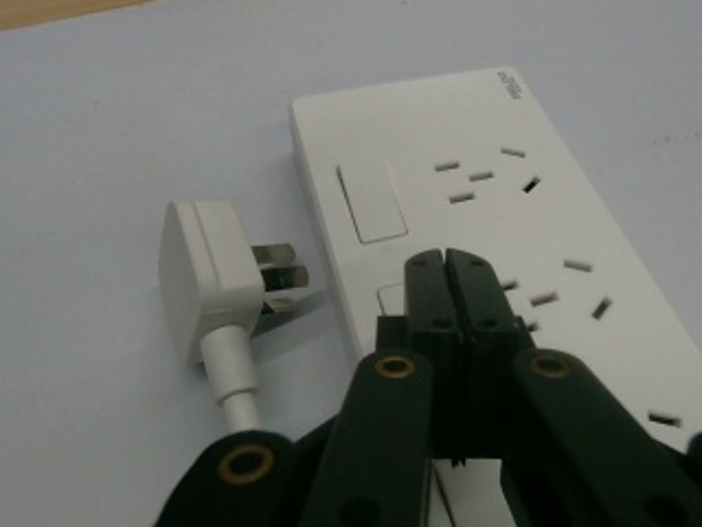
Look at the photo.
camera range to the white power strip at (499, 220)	14 centimeters.
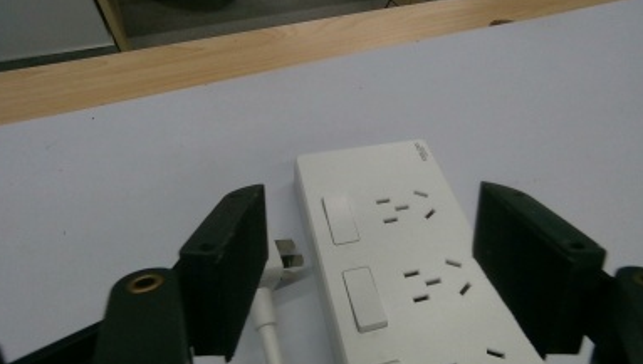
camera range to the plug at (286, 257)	18 centimeters.
